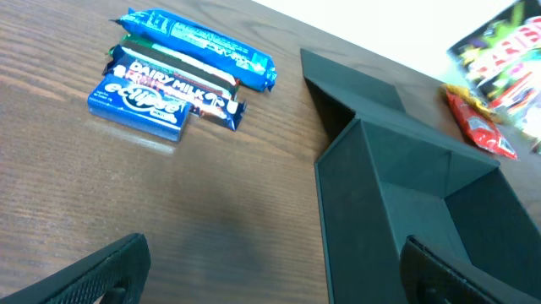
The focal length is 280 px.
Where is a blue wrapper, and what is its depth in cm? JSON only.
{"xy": [156, 24], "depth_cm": 29.1}
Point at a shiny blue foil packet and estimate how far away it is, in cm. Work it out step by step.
Pixel: (132, 67)
Edge pixels: (112, 57), (242, 116)
Span in pixels = √((242 - 112)² + (116 - 57)²) = 143 px
Physical span ≈ 13.7 cm
Distance = focal length × physical span / span in pixels = 280 × 13.7 / 143 = 26.8 cm
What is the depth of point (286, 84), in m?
0.386
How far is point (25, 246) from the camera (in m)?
0.168
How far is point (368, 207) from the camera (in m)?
0.212
